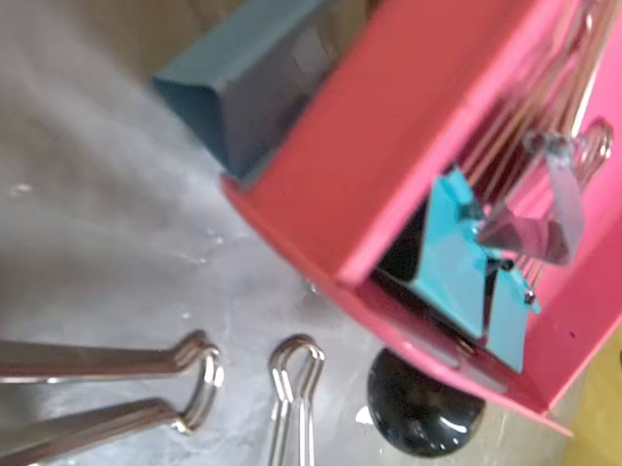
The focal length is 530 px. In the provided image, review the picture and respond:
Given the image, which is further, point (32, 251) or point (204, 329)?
point (204, 329)

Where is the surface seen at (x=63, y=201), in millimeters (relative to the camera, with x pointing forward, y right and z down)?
(94, -44, -5)

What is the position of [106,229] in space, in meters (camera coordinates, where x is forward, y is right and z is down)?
(0.101, -0.040, -0.001)

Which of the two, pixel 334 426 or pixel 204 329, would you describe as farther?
pixel 334 426

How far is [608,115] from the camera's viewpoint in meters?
0.17

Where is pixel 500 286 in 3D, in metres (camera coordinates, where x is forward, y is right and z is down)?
(0.159, 0.056, 0.015)

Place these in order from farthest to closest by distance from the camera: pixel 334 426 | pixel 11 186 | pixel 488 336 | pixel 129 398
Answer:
1. pixel 334 426
2. pixel 488 336
3. pixel 129 398
4. pixel 11 186

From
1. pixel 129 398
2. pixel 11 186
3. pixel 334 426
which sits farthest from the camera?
pixel 334 426

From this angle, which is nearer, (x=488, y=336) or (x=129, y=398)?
(x=129, y=398)

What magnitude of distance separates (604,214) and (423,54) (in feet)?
0.53

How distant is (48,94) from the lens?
0.09 m

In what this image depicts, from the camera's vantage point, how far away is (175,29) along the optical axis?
0.341 ft

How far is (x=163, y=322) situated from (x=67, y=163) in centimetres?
4.0

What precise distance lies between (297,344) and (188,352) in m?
0.04

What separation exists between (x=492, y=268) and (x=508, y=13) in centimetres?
9.4

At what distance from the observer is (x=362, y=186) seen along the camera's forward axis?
0.229 ft

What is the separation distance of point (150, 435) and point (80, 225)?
52 mm

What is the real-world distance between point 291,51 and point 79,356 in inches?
2.74

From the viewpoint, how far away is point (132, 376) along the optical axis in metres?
0.11

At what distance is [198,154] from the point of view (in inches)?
4.53

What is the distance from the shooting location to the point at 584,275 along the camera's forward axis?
0.20 metres

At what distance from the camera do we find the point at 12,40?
0.08 m

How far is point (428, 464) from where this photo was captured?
27.6cm
